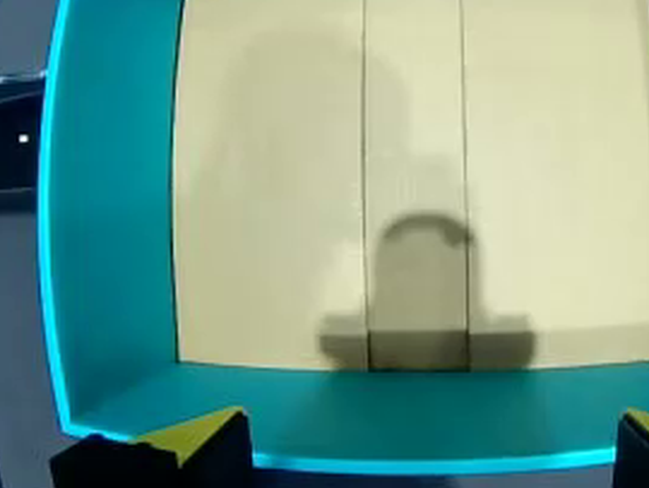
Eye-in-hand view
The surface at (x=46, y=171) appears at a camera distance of 237 mm.
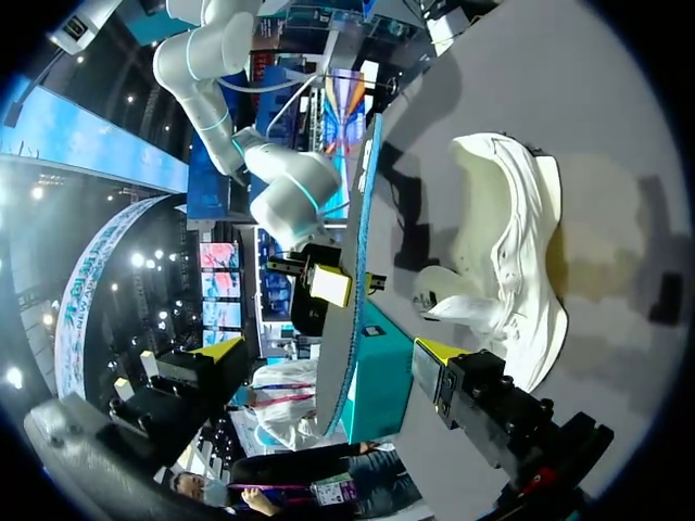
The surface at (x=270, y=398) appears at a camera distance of 1004 mm.
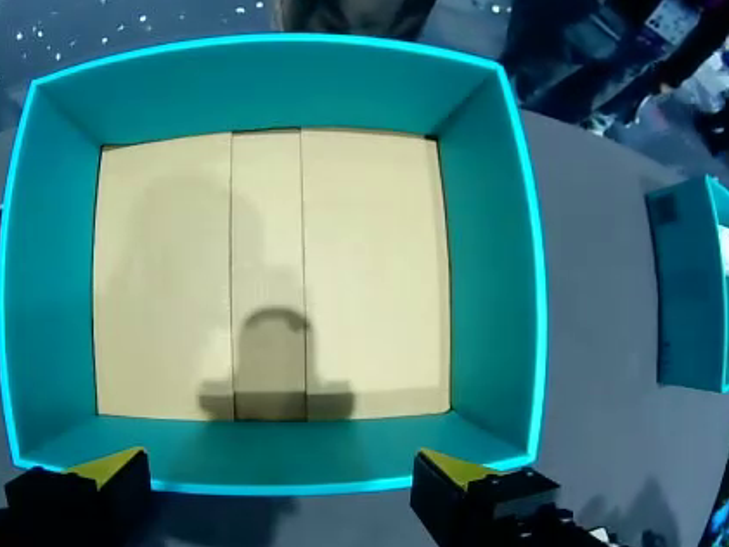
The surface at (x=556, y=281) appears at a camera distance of 399 mm.
